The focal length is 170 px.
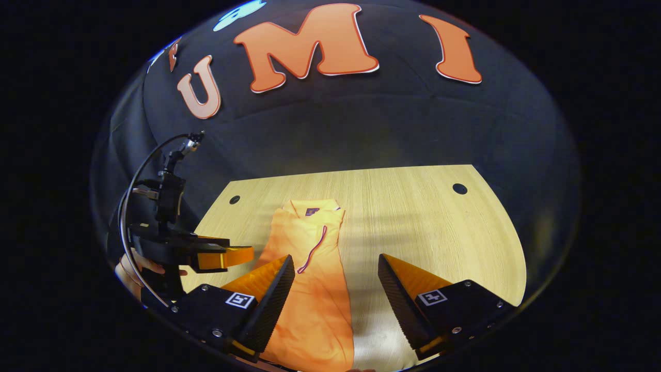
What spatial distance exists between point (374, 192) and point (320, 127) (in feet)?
0.950

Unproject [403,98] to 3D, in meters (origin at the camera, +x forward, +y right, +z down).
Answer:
(0.362, 0.201, -0.290)

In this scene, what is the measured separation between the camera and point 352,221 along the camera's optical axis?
0.439m

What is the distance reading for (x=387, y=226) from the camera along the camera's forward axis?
40.1 centimetres

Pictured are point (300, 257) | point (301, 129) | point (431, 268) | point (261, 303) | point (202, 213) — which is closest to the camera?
point (261, 303)

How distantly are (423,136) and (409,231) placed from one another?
34.0 cm

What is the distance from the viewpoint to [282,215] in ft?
1.599

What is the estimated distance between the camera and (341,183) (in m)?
0.580

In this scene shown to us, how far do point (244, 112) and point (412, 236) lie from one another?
0.672 metres

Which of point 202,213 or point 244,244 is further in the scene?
point 202,213

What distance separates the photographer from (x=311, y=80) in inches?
14.14

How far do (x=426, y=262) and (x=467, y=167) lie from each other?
48.5cm

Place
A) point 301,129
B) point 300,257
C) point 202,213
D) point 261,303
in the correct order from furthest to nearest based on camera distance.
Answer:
point 202,213, point 301,129, point 300,257, point 261,303

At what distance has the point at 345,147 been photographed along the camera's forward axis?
0.542 m

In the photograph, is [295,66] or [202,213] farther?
[202,213]

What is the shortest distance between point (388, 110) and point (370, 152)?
0.593 feet

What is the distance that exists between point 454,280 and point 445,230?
0.155 meters

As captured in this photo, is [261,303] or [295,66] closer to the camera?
[261,303]

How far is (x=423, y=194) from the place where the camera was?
45.7 centimetres

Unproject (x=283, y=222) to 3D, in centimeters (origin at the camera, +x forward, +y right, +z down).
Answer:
(46.4, -14.1, 10.8)

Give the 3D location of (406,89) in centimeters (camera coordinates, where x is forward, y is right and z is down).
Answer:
(33.6, 20.3, -31.2)

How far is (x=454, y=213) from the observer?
1.203ft

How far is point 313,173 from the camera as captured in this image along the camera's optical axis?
0.661 meters
